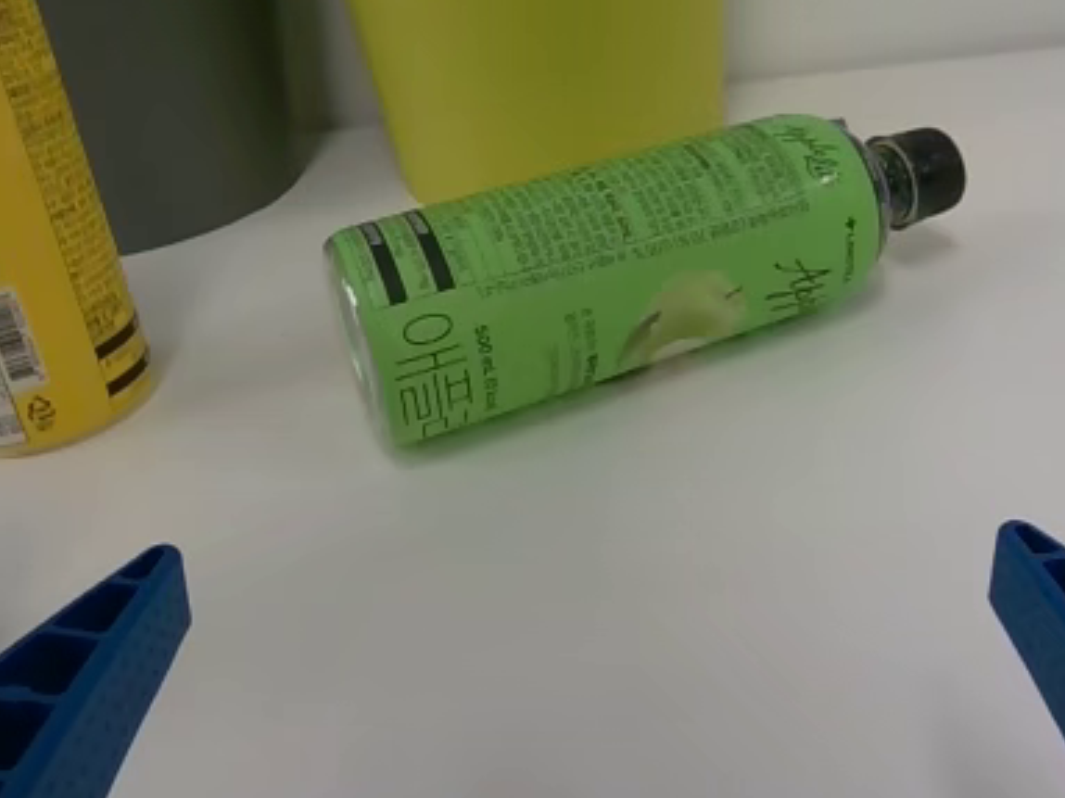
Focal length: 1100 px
Question: For a narrow frame that holds only half the photo, left or right, which half should go in so the yellow-labelled bottle at (x=31, y=312) is included?
Answer: Left.

Question: Which side of the yellow-labelled bottle at (x=31, y=312) do I nudge, left or right, so it ends up farther from the middle of the image?
Answer: Right.

